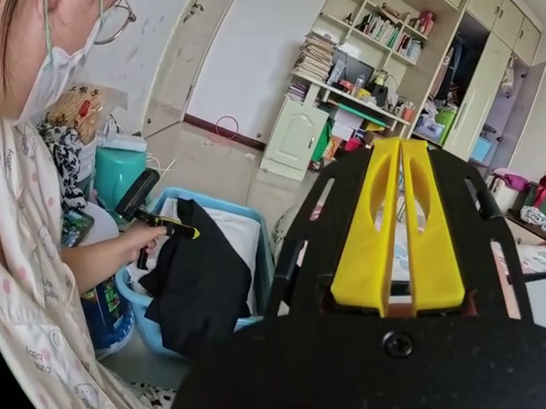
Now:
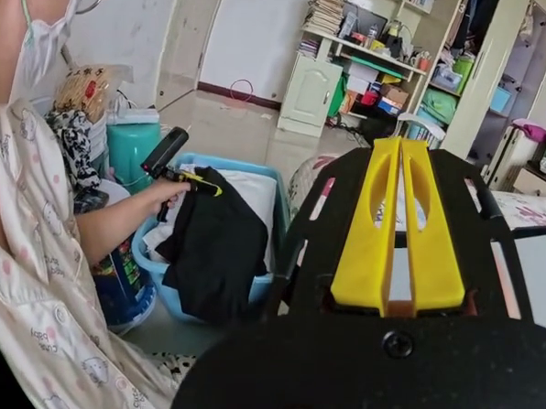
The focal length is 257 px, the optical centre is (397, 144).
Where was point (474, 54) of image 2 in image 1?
[456, 105]
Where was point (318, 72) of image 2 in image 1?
[304, 117]
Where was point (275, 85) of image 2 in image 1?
[261, 126]
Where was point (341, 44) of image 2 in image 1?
[328, 90]
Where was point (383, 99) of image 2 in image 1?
[366, 146]
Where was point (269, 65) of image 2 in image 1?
[257, 105]
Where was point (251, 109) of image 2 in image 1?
[235, 147]
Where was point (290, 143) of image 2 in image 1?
[273, 185]
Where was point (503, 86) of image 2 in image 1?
[484, 136]
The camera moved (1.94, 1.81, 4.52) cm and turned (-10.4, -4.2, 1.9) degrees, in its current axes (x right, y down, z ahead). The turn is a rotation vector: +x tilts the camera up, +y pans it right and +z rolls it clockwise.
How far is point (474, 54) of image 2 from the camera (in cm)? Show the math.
In image 1: (456, 105)
Lens distortion: too large to triangulate
Depth: about 406.6 cm
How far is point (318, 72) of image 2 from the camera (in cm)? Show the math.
In image 1: (304, 117)
Lens distortion: small
Without the rotation = (304, 117) rotated by (10.4, 4.2, -1.9) degrees = (320, 73)
Parallax in x = 320 - 318 = 2 px, too small to triangulate
Depth: about 319.5 cm
